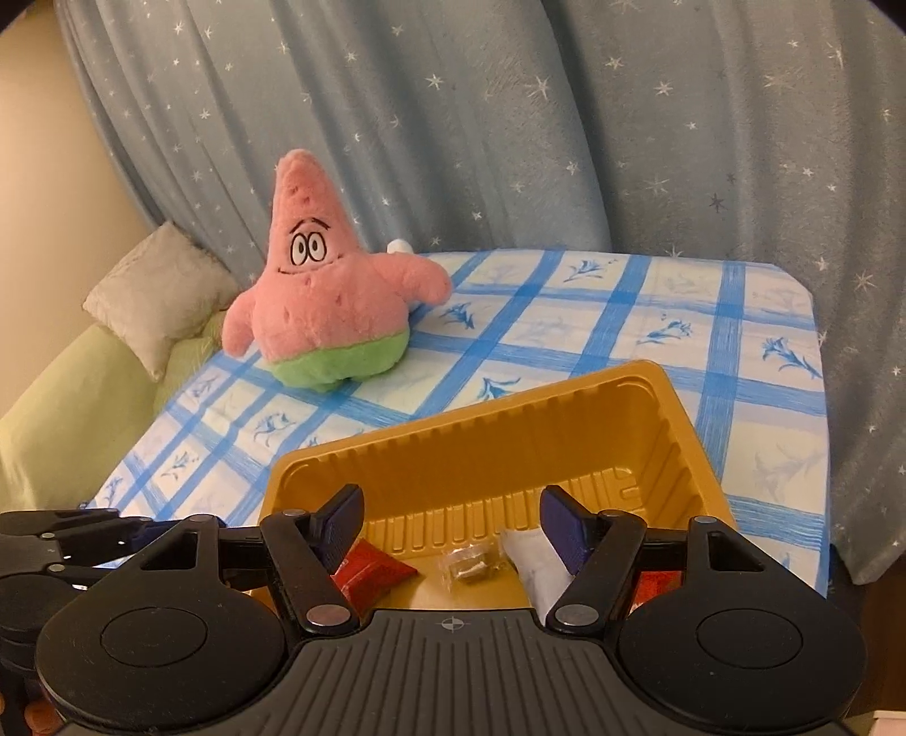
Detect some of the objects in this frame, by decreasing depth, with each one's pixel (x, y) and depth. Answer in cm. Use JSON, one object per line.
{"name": "beige cushion", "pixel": [163, 292], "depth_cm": 105.8}
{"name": "pink starfish plush toy", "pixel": [324, 310], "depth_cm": 36.5}
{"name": "yellow plastic tray", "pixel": [621, 437], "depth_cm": 25.3}
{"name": "red snack packet", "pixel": [367, 572], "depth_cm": 24.4}
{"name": "clear plastic wrapped item", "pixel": [473, 563], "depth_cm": 24.3}
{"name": "white packet", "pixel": [544, 577], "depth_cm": 20.9}

